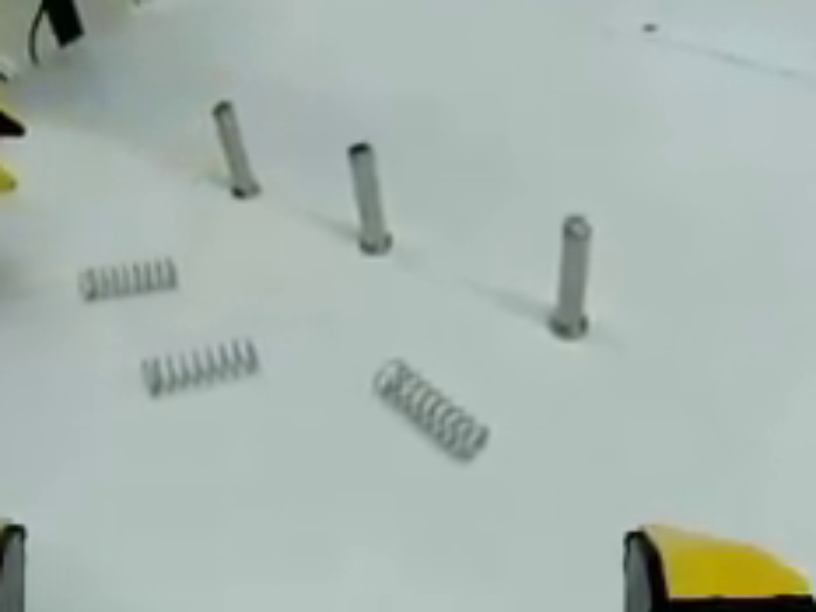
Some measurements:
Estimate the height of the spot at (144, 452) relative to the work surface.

about 0.0 cm

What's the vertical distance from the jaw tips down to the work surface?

about 11.7 cm

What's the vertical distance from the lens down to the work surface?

about 24.2 cm

